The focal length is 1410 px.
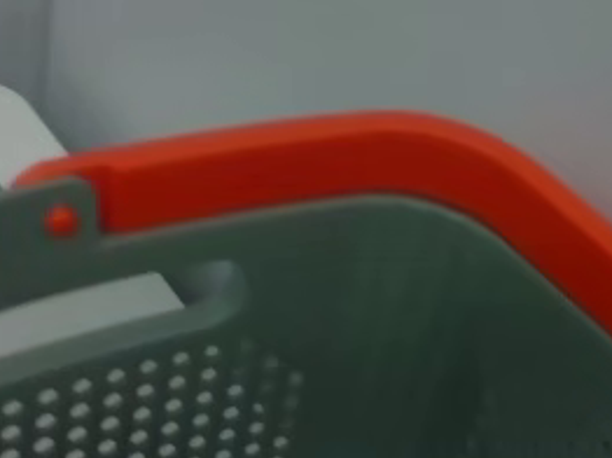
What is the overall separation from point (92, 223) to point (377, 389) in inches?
5.00

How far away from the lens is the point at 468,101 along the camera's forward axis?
1.415ft

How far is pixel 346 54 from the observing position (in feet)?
1.574

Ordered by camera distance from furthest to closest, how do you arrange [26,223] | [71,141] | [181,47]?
[71,141] > [181,47] > [26,223]

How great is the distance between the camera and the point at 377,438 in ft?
1.527

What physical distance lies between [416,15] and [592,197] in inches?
3.46

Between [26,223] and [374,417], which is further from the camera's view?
[374,417]

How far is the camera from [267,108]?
0.533 meters

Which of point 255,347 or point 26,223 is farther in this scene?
point 255,347

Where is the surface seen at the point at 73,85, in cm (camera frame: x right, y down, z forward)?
(-10.7, -6.6, 67.3)

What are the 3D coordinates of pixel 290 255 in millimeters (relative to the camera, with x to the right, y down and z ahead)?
(-4, 8, 407)

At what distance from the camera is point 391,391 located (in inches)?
17.75

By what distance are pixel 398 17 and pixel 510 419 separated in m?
0.132

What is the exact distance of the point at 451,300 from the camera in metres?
0.421

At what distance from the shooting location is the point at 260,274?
407 mm

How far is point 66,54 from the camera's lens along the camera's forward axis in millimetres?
669

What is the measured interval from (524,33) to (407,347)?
104mm

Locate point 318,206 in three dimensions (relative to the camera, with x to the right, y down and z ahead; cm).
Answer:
(0.4, -0.6, 39.8)

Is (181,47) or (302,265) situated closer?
(302,265)

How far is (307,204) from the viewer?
39.6 centimetres

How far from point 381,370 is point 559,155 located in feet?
0.306

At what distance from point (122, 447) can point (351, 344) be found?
0.075 metres

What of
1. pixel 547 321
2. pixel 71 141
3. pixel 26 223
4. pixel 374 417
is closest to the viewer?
pixel 26 223
